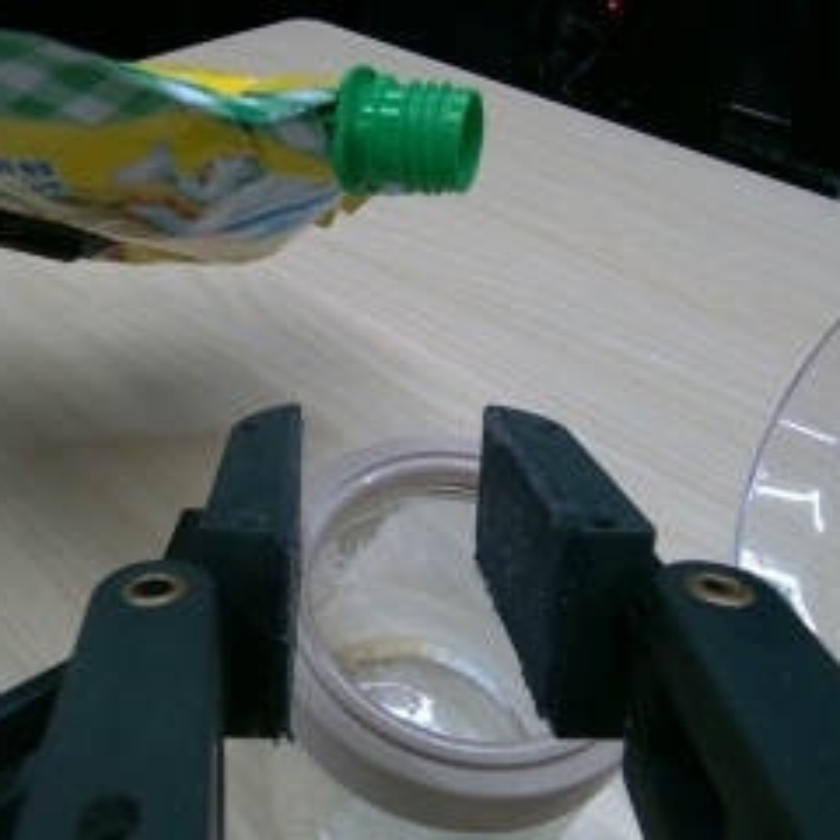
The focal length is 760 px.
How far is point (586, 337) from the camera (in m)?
0.361
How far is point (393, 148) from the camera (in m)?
0.119
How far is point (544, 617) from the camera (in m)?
0.079
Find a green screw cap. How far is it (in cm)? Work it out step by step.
Position in the image: (411, 131)
Edge pixels: (334, 131), (481, 131)
Span in pixels = 481 - 334 = 147 px
Physical span ~ 2.3 cm
Distance = focal length * physical span / span in pixels = 760 * 2.3 / 147 = 11.9 cm
